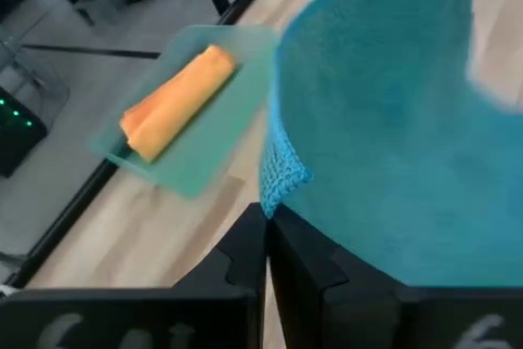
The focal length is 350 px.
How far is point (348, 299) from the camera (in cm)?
4.9
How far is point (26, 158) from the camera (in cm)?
243.7
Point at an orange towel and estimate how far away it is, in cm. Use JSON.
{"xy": [153, 121], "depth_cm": 49.3}
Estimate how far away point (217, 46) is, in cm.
55.3
